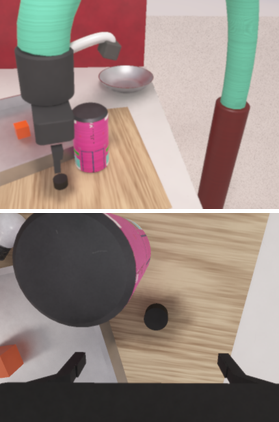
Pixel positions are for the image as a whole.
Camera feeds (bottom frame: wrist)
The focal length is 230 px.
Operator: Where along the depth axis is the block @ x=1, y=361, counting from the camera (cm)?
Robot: 26 cm.
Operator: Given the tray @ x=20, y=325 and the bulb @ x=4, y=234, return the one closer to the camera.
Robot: The bulb.
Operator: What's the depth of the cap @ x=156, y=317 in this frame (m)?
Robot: 0.24 m.
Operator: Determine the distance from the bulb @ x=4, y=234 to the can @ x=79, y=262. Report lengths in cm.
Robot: 14 cm.
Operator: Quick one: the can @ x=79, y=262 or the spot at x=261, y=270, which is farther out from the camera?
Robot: The spot at x=261, y=270.
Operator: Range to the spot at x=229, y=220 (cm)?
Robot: 21 cm.
